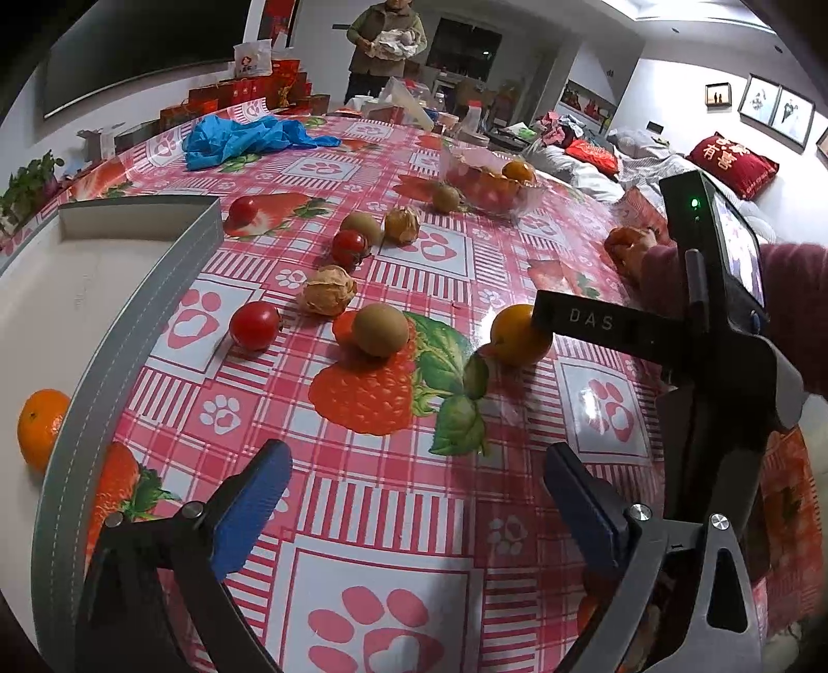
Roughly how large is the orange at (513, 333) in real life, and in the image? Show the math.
True size ≈ 3.3 cm
Endpoints: (499, 313), (534, 363)
Size in the image = √((534 − 499)² + (363 − 313)²) = 61 px
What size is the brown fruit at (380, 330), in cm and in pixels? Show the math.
True size ≈ 2.7 cm
Endpoints: (352, 330), (408, 330)
Size in the image = 408 − 352 = 56 px
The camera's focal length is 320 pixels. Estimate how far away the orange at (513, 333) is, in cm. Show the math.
Depth = focal length × true size ÷ size in the image = 320 × 3.3 ÷ 61 = 17.3 cm
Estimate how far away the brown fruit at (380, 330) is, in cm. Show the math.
Depth = focal length × true size ÷ size in the image = 320 × 2.7 ÷ 56 = 15.4 cm
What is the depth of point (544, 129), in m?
1.98
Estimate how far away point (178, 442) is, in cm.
10.3
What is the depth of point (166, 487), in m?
0.09
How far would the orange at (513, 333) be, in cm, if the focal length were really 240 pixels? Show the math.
Depth = focal length × true size ÷ size in the image = 240 × 3.3 ÷ 61 = 13.0 cm
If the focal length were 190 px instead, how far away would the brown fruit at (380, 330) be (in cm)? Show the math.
Depth = focal length × true size ÷ size in the image = 190 × 2.7 ÷ 56 = 9.2 cm
